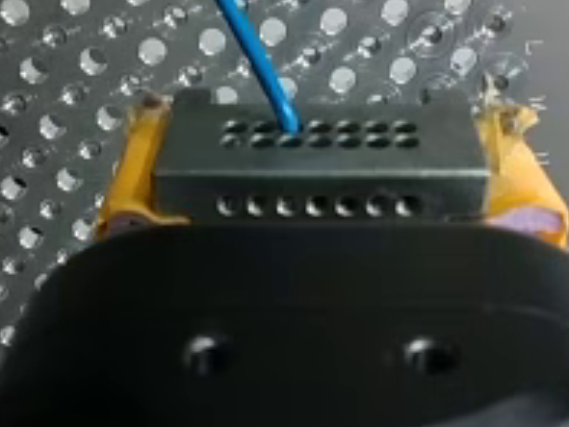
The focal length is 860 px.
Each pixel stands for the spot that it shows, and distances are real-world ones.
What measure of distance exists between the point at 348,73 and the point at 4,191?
0.129 meters

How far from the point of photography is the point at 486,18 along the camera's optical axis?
27.6cm

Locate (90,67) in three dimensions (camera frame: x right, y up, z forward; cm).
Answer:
(-6.5, 4.9, 28.8)

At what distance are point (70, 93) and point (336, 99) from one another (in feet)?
0.296

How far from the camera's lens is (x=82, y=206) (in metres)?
0.310

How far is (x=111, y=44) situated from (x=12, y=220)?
77mm

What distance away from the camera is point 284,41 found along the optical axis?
0.281 meters

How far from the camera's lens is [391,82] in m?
0.286

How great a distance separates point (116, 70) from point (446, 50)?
109 millimetres

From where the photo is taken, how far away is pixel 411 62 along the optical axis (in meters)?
0.283

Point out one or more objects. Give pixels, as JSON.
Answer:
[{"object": "dark connector", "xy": [405, 174]}]

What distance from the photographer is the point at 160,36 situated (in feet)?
0.921

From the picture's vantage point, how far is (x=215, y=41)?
11.09 inches

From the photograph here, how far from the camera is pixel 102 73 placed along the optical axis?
0.941 ft

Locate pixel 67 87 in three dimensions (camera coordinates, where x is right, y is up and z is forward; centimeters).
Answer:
(-7.3, 4.2, 29.0)
